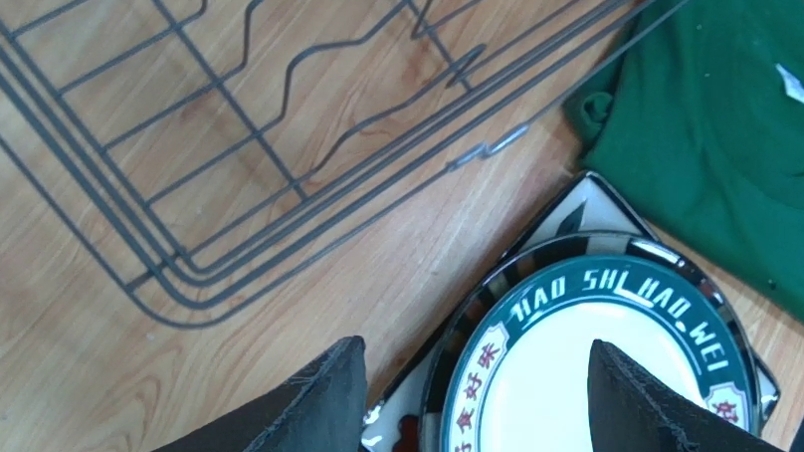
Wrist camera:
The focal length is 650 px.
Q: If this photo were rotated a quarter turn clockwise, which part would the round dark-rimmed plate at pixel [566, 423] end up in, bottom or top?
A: bottom
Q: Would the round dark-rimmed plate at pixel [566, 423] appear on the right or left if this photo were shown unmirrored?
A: right
